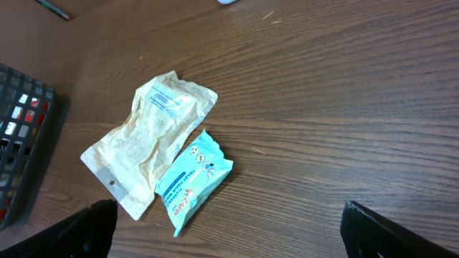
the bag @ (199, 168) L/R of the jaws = left
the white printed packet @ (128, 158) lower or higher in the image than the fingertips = higher
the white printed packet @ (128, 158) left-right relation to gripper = left
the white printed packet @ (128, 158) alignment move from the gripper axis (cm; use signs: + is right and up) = (-16.6, -13.4)
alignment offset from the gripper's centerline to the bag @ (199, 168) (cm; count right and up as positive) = (-3.7, -10.1)
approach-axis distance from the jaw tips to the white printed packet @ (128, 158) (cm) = 25.4
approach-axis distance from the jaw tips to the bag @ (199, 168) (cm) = 17.9
